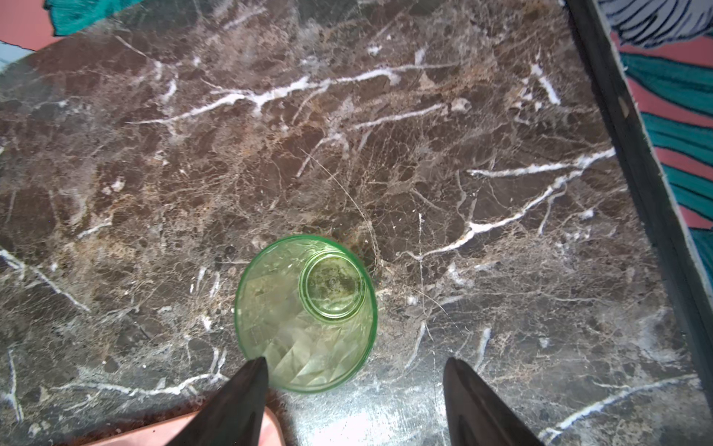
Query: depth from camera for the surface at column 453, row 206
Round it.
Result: 0.22 m
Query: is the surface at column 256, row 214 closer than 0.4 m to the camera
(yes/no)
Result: yes
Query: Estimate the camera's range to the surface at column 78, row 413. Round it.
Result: 0.26 m
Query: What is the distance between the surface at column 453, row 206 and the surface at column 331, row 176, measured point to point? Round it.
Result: 0.11 m
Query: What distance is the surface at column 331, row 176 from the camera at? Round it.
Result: 0.23 m
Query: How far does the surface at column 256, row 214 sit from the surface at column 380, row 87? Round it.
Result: 0.16 m
